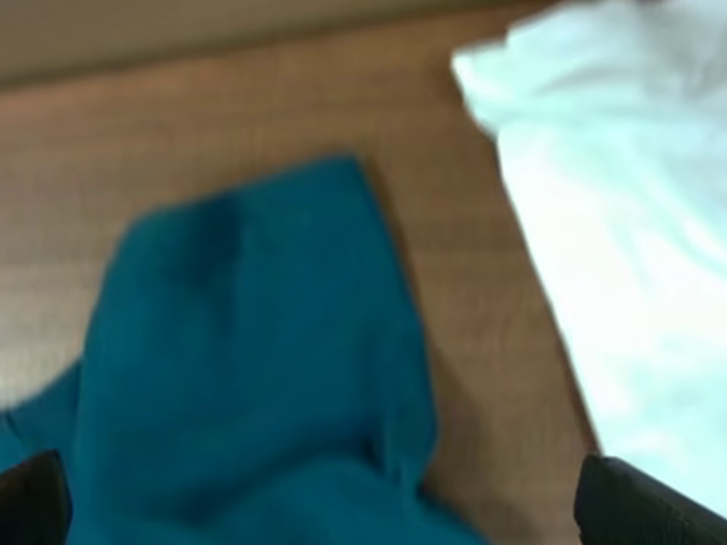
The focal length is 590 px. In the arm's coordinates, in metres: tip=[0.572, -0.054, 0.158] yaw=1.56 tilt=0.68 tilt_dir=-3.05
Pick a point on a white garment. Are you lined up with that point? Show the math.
White garment: pixel (697, 111)
Where the gripper would land, going straight down: (368, 440)
Gap right in the image ≈ 0.141 m
Gap up in the image ≈ 0.134 m
Image right, in the arm's axes = (cos(yaw), sin(yaw)) = (cos(1.56), sin(1.56)) = (0.011, 1.000)
Image up, in the arm's axes = (-sin(yaw), cos(yaw)) = (-1.000, 0.011)
Move = gap right × image right + gap up × image up = 0.141 × (0.011, 1.000) + 0.134 × (-1.000, 0.011) = (-0.132, 0.142) m
Target = tip + move = (0.572, -0.054) + (-0.132, 0.142) = (0.440, 0.088) m
Distance to move = √((-0.132)² + 0.142²) = 0.194 m
Lined up (within 0.02 m)? 0.194 ≥ 0.02, so no
